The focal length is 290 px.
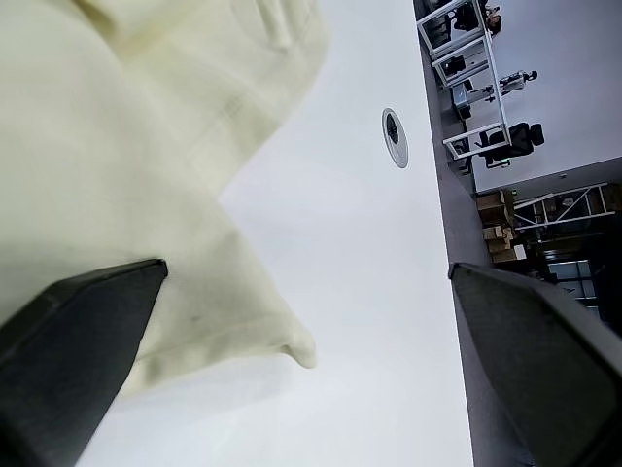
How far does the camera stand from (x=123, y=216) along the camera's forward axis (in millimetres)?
85

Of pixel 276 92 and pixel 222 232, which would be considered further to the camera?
pixel 276 92

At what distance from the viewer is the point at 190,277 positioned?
0.323 feet

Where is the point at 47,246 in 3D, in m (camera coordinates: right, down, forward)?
(-0.062, -0.001, 0.070)

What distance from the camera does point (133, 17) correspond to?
3.63 inches

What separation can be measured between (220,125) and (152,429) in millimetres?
107

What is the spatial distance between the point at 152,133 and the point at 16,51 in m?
0.034

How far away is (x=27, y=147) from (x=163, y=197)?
0.109ft

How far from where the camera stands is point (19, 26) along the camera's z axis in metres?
0.066

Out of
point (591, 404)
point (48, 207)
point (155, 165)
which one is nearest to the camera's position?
point (591, 404)

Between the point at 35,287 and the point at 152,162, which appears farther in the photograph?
the point at 152,162

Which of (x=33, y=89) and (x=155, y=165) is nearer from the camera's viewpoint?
(x=33, y=89)

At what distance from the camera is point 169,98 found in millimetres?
102

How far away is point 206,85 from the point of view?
114mm

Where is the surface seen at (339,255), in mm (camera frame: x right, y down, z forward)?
(19, 3, 183)

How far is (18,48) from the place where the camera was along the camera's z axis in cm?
6.5

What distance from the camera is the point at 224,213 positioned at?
0.365 ft

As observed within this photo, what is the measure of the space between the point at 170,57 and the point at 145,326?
9.1 centimetres

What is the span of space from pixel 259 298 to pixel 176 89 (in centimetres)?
8.1

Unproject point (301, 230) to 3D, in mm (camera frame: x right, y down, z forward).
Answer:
(-4, -11, 156)

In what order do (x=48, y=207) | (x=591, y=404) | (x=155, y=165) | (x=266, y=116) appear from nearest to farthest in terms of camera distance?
(x=591, y=404), (x=48, y=207), (x=155, y=165), (x=266, y=116)

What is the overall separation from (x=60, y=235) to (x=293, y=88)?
0.137 meters

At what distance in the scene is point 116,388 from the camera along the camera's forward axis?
7.1 centimetres
